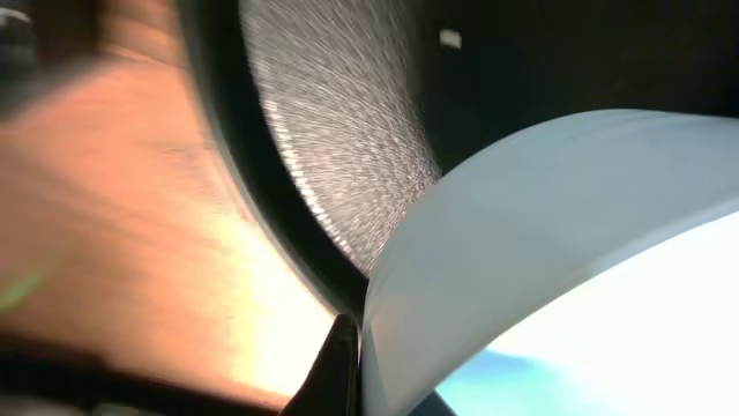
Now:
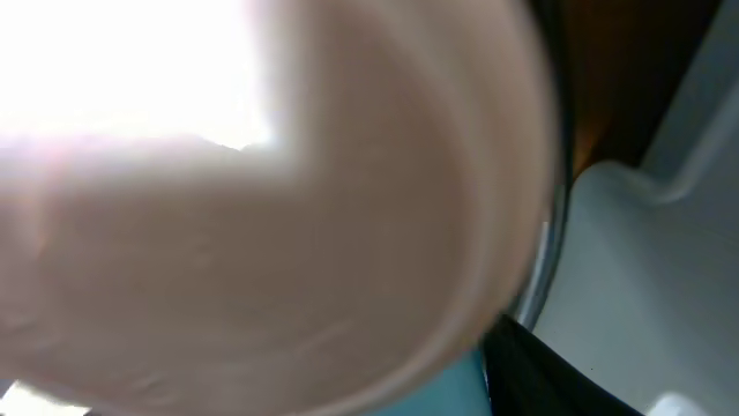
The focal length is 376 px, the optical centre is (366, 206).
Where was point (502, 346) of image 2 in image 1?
on the gripper
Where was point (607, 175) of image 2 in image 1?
out of view
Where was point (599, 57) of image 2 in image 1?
out of view
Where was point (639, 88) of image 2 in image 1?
out of view
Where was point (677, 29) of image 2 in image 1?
out of view
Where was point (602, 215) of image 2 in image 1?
out of view
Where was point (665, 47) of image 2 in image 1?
out of view
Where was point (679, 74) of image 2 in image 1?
out of view
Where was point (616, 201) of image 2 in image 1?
out of view
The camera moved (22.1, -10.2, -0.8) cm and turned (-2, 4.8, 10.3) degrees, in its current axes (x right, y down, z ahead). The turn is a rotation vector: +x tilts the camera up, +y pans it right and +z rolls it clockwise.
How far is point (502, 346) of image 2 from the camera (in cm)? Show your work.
In image 1: it moves with the camera, so can't triangulate
Depth by eye ≈ 8.7 cm
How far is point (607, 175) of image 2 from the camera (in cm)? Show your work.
In image 1: out of view, so can't triangulate
Depth by eye ≈ 11.4 cm
